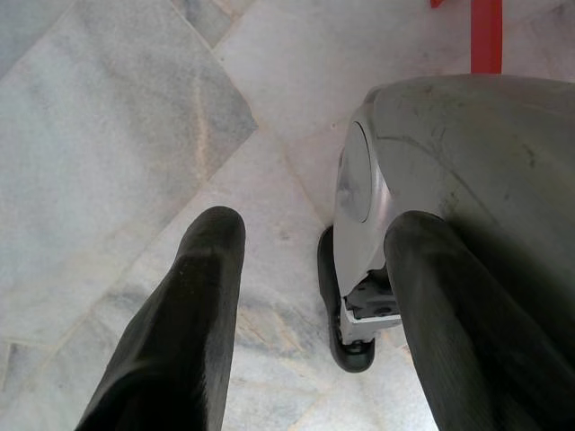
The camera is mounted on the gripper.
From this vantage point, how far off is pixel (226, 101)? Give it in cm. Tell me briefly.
The z-distance from the camera to pixel (226, 101) is 53.3 centimetres.
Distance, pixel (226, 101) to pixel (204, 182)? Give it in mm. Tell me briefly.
Measured point to point, pixel (226, 101) and pixel (204, 182) are 123 millimetres apart.
